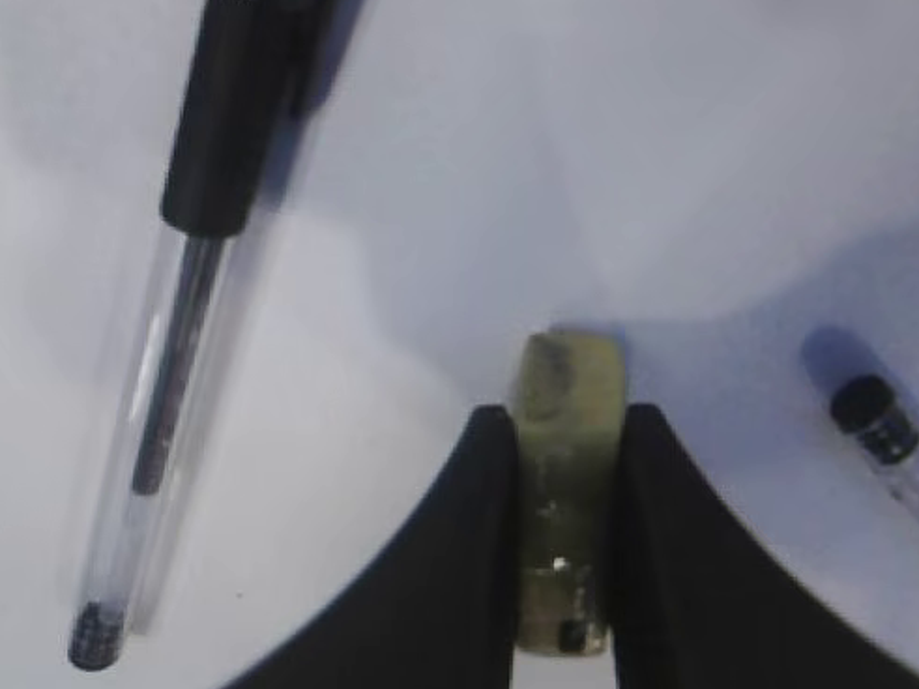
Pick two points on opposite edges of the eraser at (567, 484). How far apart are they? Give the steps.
Physical span: about 3.9 cm
Edges: (567, 326), (567, 656)
Apparent span = 656 - 326 = 330 px
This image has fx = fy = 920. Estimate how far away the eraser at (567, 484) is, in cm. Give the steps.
Distance = focal length * physical span / apparent span = 920 * 3.9 / 330 = 10.9 cm
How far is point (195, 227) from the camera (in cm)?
11.0
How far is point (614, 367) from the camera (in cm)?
11.2
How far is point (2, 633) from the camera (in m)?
0.157
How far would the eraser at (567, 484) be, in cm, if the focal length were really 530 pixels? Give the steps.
Distance = focal length * physical span / apparent span = 530 * 3.9 / 330 = 6.3 cm
